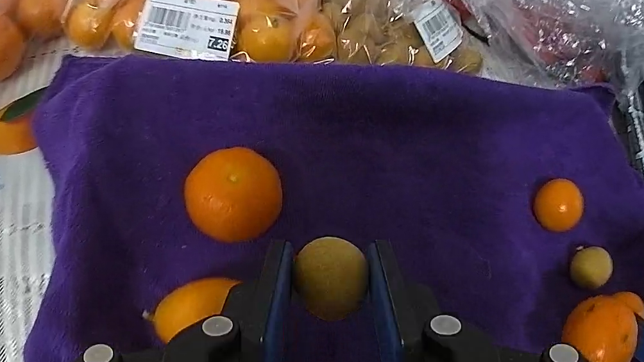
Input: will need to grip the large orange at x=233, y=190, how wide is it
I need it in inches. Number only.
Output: 1.5
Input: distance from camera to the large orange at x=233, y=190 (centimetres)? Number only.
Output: 15.0
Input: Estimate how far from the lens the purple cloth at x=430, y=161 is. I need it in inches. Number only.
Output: 8.6
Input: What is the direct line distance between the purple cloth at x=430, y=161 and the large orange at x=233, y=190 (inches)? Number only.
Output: 4.6
